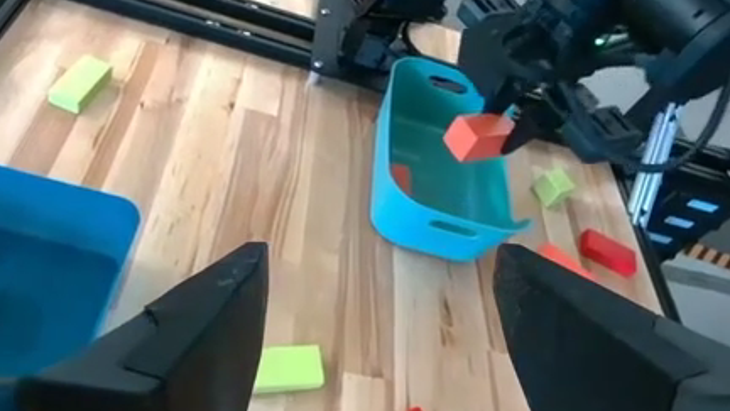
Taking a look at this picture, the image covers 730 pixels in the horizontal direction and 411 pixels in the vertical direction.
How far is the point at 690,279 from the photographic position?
2.19 meters

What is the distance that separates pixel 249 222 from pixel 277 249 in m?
0.04

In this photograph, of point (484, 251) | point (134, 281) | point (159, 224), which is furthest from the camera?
point (484, 251)

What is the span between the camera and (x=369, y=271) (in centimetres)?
50.3

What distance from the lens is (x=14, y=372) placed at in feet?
1.15

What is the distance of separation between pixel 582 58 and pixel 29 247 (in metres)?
0.43

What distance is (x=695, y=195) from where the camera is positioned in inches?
31.33

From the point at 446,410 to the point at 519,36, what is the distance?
0.973 ft

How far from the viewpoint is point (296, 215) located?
0.51 m

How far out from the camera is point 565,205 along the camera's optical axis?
0.66 m

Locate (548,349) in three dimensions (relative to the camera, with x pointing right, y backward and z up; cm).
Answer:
(2.9, -8.8, -2.2)

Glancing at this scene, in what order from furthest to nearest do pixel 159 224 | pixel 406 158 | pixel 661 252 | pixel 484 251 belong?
1. pixel 661 252
2. pixel 406 158
3. pixel 484 251
4. pixel 159 224

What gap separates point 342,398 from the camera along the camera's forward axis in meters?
0.43

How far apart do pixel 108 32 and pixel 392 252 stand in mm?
373

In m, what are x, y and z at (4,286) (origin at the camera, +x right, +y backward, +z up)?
(-0.256, -0.378, -0.058)

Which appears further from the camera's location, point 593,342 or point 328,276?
point 328,276

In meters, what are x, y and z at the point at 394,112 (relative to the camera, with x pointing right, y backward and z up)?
(0.033, -0.620, 0.106)

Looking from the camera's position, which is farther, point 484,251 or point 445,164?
point 445,164

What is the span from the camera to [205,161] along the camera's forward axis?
506 millimetres

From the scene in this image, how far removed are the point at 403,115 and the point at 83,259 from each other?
366mm

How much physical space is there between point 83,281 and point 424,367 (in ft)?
0.92

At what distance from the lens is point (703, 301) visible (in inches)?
84.33

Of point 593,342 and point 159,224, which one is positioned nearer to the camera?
point 593,342
